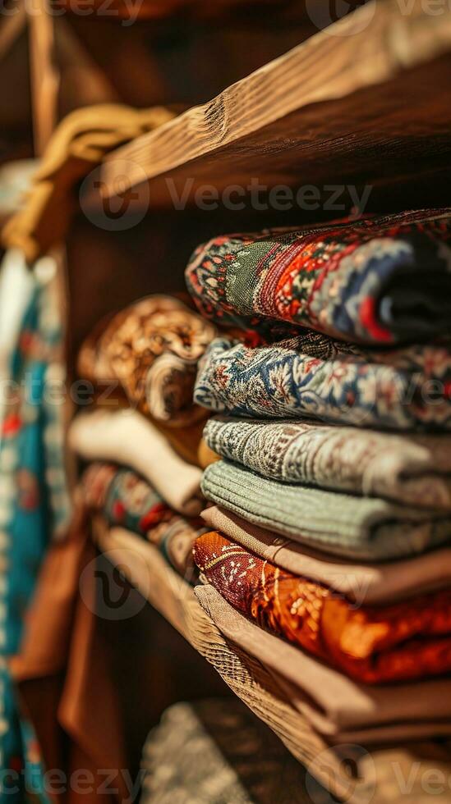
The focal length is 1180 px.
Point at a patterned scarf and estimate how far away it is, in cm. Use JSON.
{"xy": [150, 358], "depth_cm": 130.8}
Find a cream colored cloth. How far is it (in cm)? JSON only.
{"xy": [139, 454], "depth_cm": 132.4}
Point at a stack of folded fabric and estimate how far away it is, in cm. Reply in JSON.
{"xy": [145, 423], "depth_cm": 134.8}
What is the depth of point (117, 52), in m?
1.560
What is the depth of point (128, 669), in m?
1.577
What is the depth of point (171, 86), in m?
1.585
